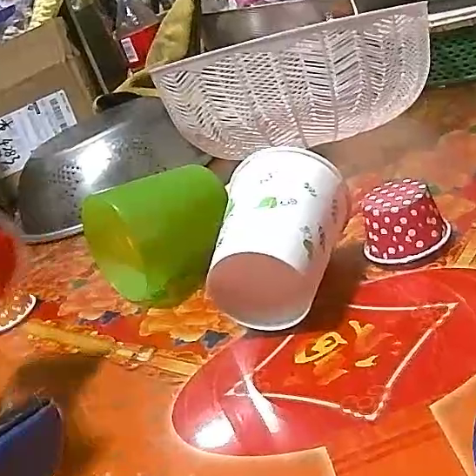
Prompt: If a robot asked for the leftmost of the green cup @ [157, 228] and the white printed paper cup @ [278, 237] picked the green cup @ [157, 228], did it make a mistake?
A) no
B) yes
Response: A) no

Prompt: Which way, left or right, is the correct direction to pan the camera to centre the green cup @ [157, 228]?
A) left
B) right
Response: A) left

